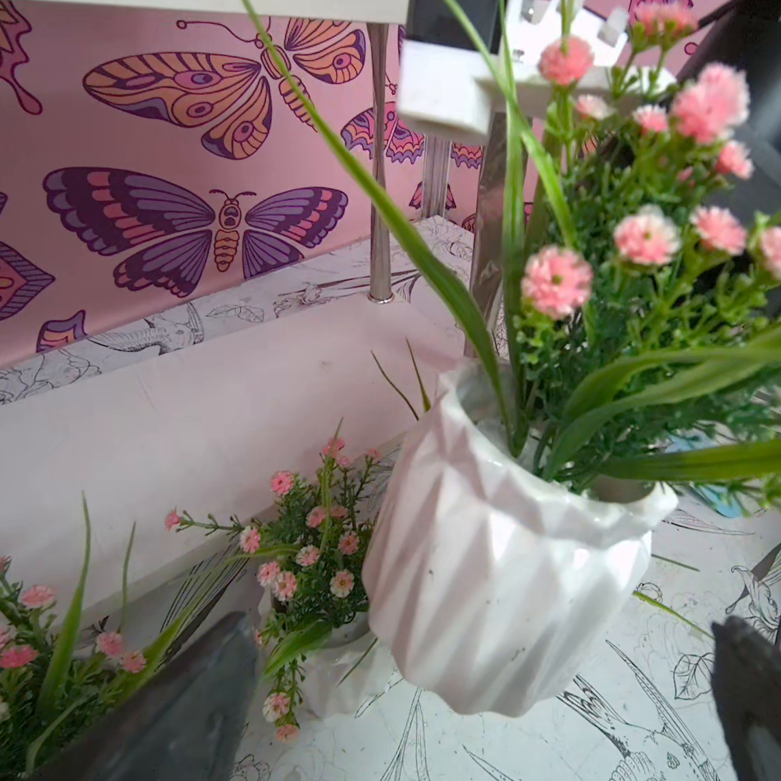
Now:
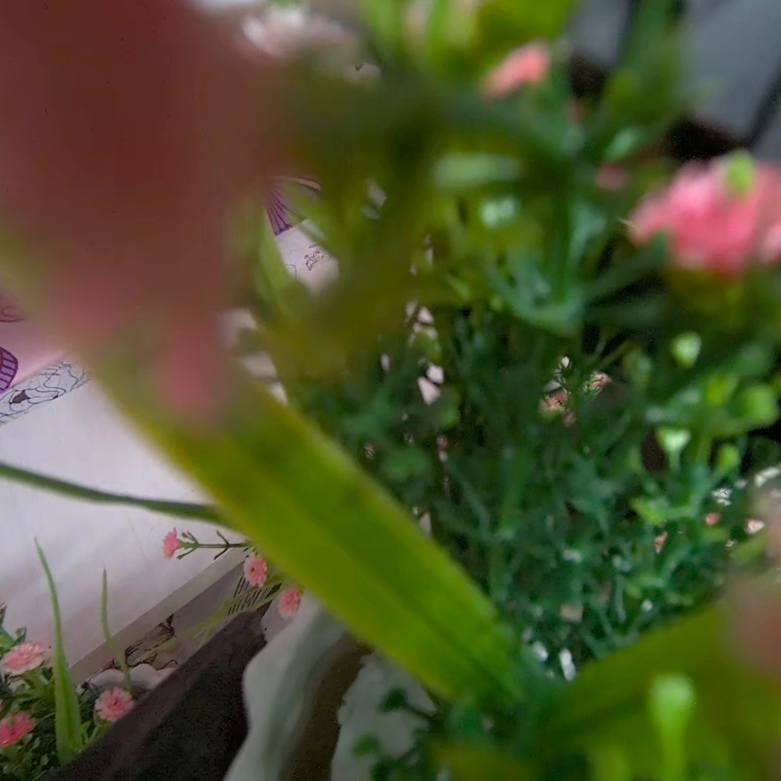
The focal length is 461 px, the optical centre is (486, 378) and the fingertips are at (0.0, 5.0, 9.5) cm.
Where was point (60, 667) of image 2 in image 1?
[73, 606]
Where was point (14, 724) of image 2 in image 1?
[20, 652]
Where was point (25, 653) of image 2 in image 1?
[40, 592]
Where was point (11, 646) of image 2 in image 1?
[15, 592]
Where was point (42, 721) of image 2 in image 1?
[42, 654]
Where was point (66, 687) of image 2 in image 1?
[76, 622]
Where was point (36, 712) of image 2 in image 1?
[43, 642]
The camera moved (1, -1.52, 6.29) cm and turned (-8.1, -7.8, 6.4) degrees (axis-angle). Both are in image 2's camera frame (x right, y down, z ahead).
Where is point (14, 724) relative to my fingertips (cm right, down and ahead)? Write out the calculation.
Same point in image 1: (20, 652)
Lens distortion: small
With the camera's turn undone = (20, 652) rotated by (8.1, 7.8, -6.4) degrees = (181, 584)
Parallax in x = 181 - 14 = 167 px
Pixels from centre = 181 - 486 = -305 px
Depth = (focal length · move right - pixels from centre · move ahead) / parallax = (461 · 1 - (-305) · 6.29) / 167 = (461 - (-1918.45)) / 167 = 2379.45 / 167 = 14.2 cm
Right of the camera ≈ -14.6 cm
Down from the camera ≈ 10.0 cm
From the fingertips = (right, down, depth) - fingertips = (-14.6, 10.0, 14.2) - (0.0, 5.0, 9.5) = (-14.6, 5.0, 4.7) cm
Between the fingers? no
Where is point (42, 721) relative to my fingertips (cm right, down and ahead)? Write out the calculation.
Same point in image 1: (42, 654)
Lens distortion: small
With the camera's turn undone = (42, 654) rotated by (8.1, 7.8, -6.4) degrees = (198, 585)
Parallax in x = 198 - 42 = 156 px
Pixels from centre = 198 - 486 = -288 px
Depth = (focal length · move right - pixels from centre · move ahead) / parallax = (461 · 1 - (-288) · 6.29) / 156 = (461 - (-1811.52)) / 156 = 2272.52 / 156 = 14.6 cm
Right of the camera ≈ -14.1 cm
Down from the camera ≈ 10.2 cm
From the fingertips = (right, down, depth) - fingertips = (-14.1, 10.2, 14.6) - (0.0, 5.0, 9.5) = (-14.1, 5.2, 5.1) cm
Between the fingers? no
